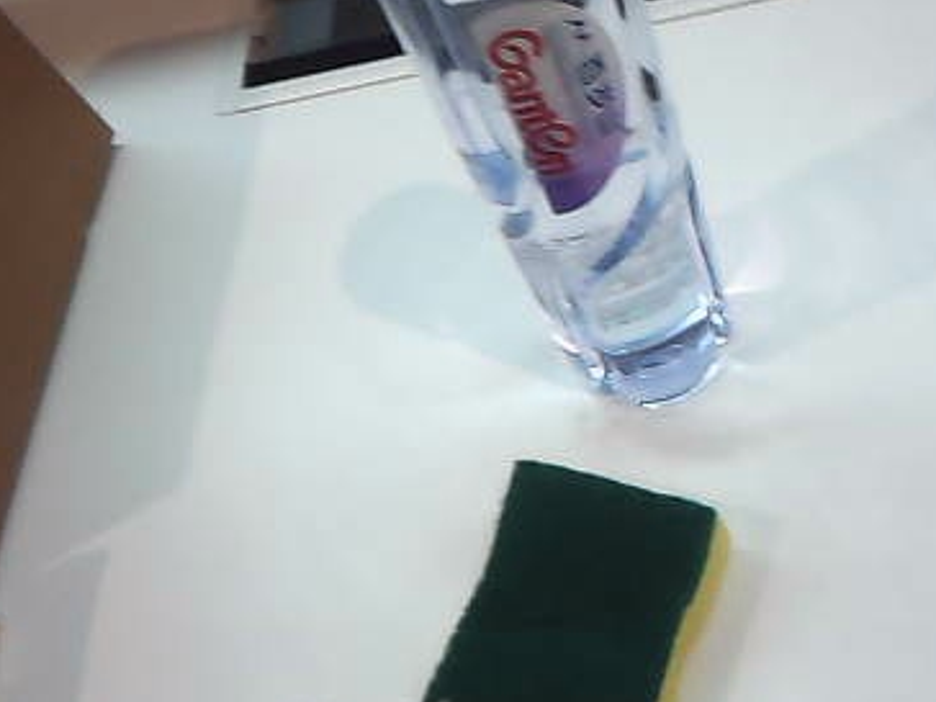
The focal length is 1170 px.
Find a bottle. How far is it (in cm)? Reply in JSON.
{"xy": [546, 104], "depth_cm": 28.7}
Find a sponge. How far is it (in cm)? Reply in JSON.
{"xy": [582, 657], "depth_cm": 35.2}
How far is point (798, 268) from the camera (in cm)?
43.1
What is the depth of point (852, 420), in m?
0.393
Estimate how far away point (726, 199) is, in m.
0.458
